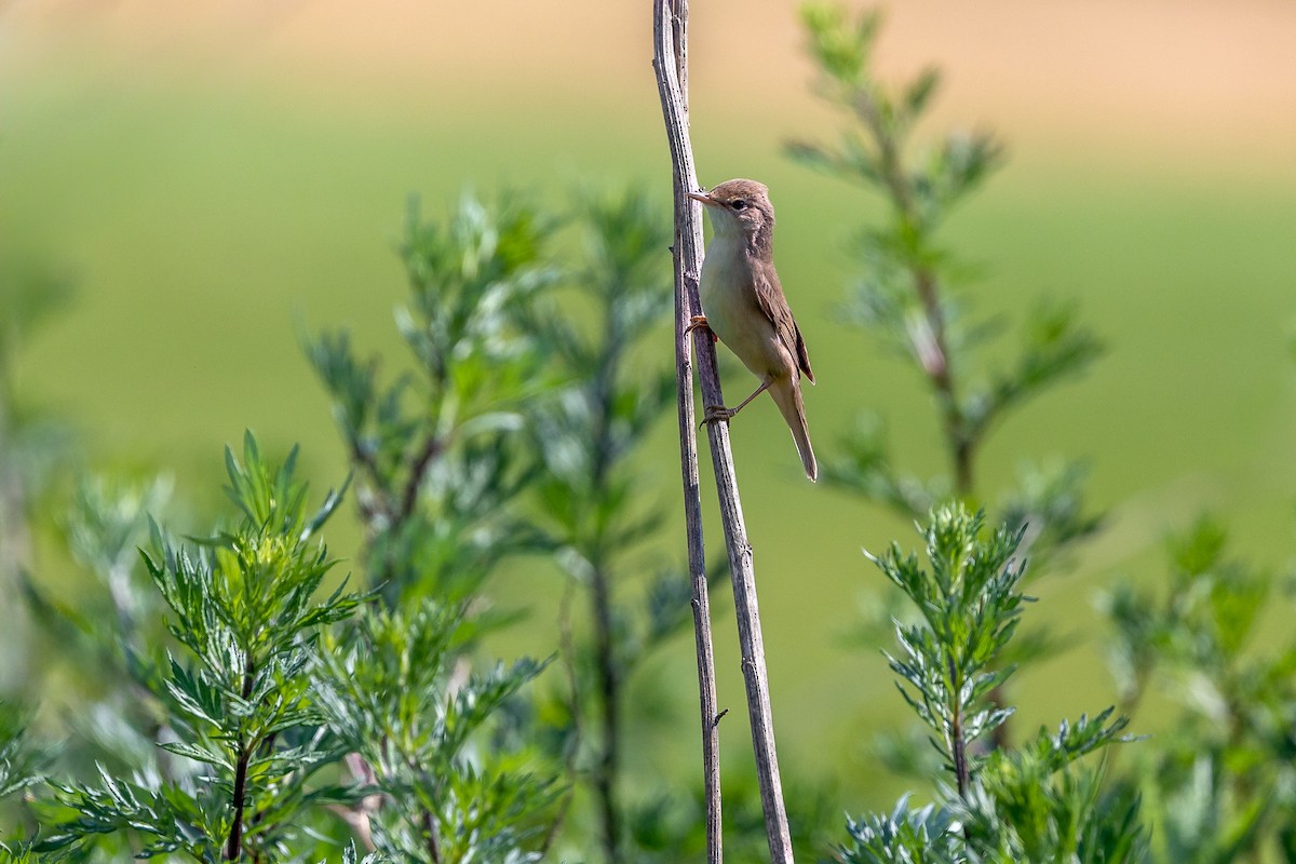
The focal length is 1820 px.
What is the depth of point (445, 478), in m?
0.641
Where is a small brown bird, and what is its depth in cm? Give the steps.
Pixel: (753, 305)
Edges: (721, 183), (810, 478)
Span in pixels = √((810 − 721)² + (478 − 183)²) = 308 px
Real span ≈ 12.2 cm
Depth = focal length × real span ÷ span in pixels = 1820 × 12.2 ÷ 308 = 72.1 cm
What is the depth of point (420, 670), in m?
0.483
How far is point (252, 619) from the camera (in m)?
0.461
